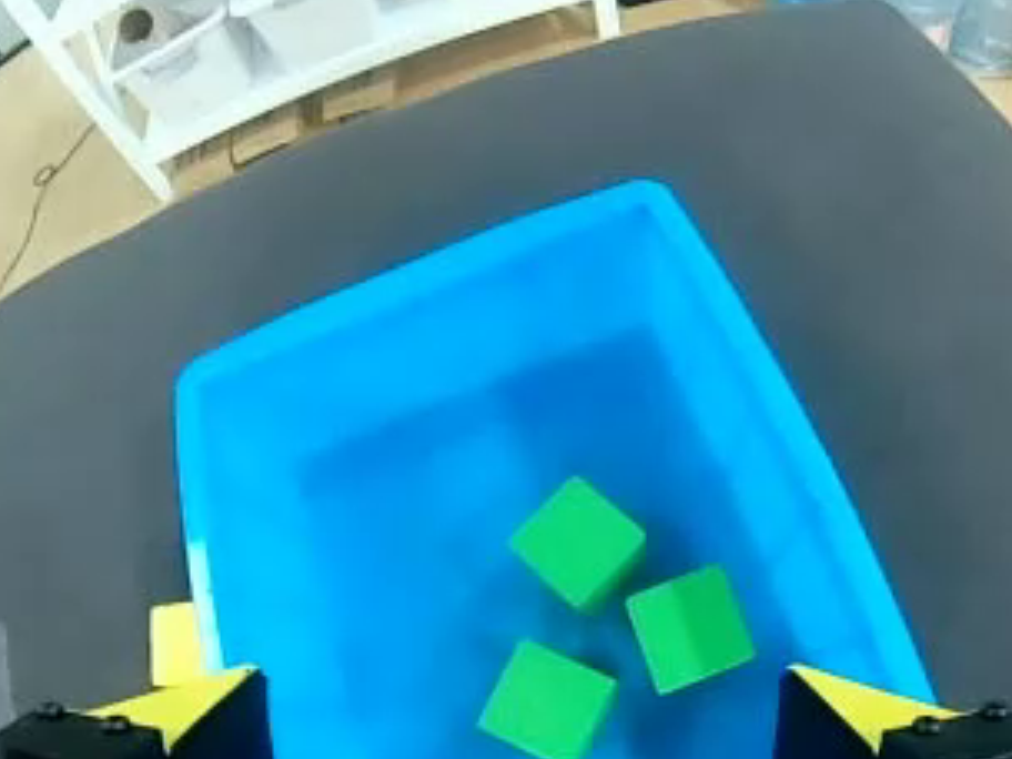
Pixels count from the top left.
How wide should I open the fingers to get around the green cube located at <694, 637>? Use millimeters. Answer: That'd be about 30 millimeters.
Let me know the depth of the green cube located at <694, 637>. Use millimeters. Answer: Depth: 187 millimeters.
